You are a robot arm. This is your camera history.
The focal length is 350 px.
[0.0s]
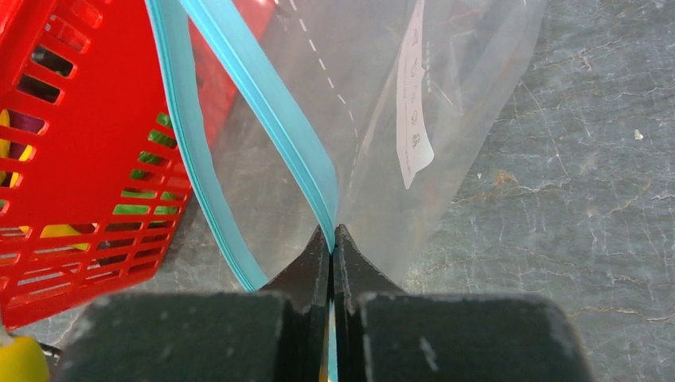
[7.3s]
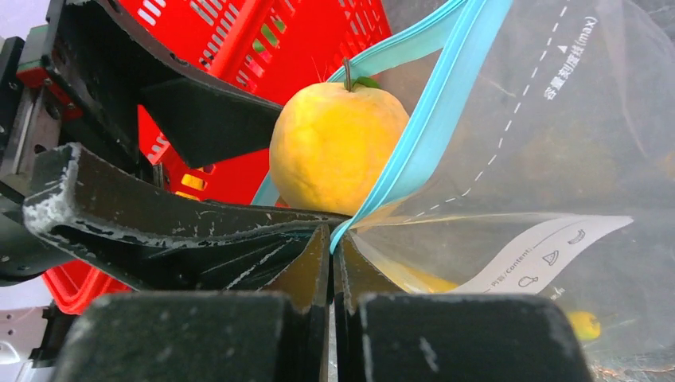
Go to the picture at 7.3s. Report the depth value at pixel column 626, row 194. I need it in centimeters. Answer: Pixel column 626, row 194 lies at roughly 29.7 cm from the camera.
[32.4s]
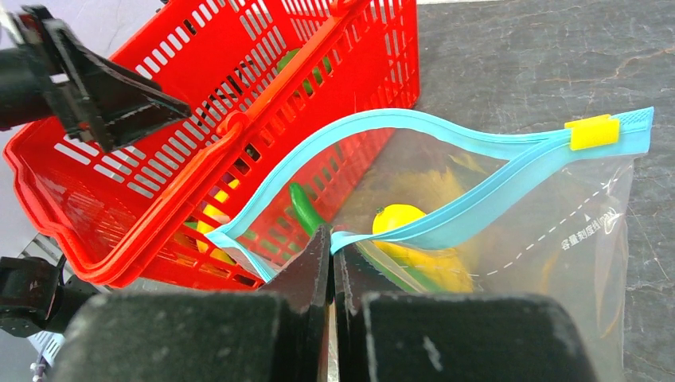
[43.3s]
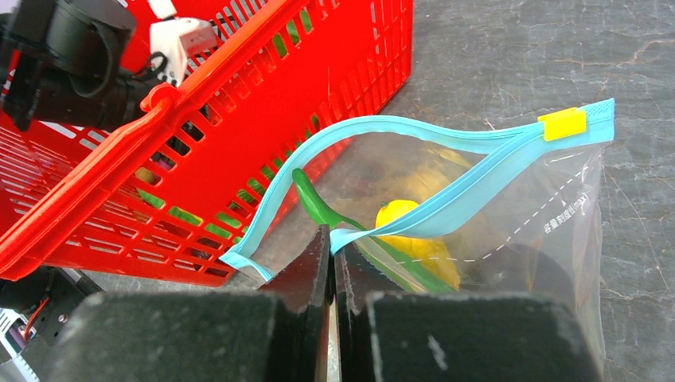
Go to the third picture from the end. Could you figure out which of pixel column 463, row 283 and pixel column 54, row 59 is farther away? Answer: Of pixel column 463, row 283 and pixel column 54, row 59, the one sitting further away is pixel column 463, row 283.
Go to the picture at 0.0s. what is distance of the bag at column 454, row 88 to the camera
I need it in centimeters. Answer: By my estimate, the bag at column 454, row 88 is 34.1 cm from the camera.
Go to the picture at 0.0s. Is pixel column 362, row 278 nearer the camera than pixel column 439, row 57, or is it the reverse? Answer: Between pixel column 362, row 278 and pixel column 439, row 57, the one closer to the camera is pixel column 362, row 278.
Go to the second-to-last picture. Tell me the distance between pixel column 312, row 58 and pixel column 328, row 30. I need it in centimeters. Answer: The distance of pixel column 312, row 58 from pixel column 328, row 30 is about 2.9 cm.
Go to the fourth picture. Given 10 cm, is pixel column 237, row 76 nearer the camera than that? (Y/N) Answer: N
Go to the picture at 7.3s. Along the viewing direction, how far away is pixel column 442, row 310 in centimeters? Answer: Pixel column 442, row 310 is at a depth of 3.3 cm.
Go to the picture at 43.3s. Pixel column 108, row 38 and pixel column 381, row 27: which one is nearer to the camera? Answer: Of pixel column 381, row 27 and pixel column 108, row 38, the one nearer the lens is pixel column 108, row 38.
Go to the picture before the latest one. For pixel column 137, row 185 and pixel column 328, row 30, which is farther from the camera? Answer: Of pixel column 137, row 185 and pixel column 328, row 30, the more distant from the viewpoint is pixel column 137, row 185.
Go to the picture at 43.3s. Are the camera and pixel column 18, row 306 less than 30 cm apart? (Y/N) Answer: N
